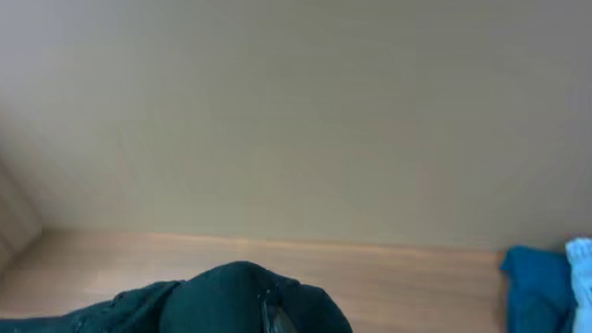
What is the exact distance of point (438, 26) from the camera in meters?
0.516

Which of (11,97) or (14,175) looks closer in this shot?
(11,97)

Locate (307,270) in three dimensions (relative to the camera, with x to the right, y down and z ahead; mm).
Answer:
(22, 208, 756)

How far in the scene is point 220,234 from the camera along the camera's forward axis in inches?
34.41

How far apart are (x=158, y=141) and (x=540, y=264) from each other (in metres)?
0.712

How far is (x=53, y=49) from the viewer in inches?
26.10

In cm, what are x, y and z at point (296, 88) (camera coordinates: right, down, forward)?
(-0.1, -12.4, 61.1)

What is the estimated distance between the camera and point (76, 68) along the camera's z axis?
677 mm

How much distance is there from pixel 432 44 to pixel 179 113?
0.435 meters

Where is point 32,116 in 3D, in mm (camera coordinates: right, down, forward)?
(-574, -110, 776)

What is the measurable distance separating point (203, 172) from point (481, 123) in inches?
19.79

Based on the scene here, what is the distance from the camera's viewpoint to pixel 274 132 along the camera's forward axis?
0.671 meters

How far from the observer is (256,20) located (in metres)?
0.558

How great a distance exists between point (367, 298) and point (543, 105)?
404 mm

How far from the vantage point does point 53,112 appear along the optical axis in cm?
75.7

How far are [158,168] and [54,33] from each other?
0.314 m

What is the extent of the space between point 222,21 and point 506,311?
2.072 feet

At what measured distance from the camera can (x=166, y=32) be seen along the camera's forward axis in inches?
23.53

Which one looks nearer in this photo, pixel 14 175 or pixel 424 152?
pixel 424 152

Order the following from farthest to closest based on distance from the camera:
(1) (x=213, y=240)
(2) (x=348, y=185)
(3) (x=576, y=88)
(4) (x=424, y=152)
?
1. (1) (x=213, y=240)
2. (2) (x=348, y=185)
3. (4) (x=424, y=152)
4. (3) (x=576, y=88)

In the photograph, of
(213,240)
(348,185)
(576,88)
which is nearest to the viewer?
(576,88)

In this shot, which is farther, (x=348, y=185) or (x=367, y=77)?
(x=348, y=185)

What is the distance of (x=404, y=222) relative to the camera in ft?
2.406
